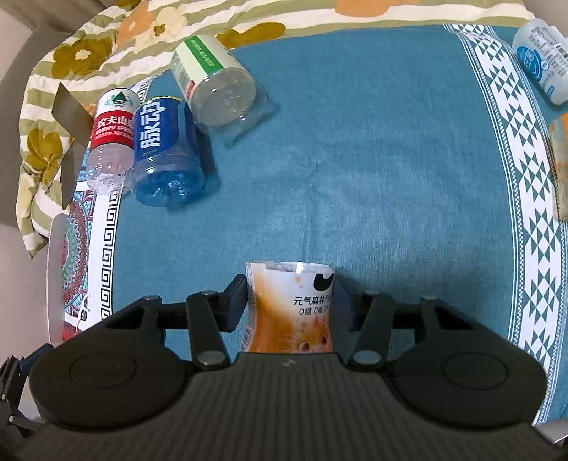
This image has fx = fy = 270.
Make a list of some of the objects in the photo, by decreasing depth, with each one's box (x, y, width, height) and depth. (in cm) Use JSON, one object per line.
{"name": "red label water bottle", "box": [86, 88, 54, 107], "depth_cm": 22.7}
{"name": "blue plastic bottle", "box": [128, 97, 77, 110], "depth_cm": 18.7}
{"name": "orange patterned object", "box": [241, 262, 93, 92], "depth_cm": 11.7}

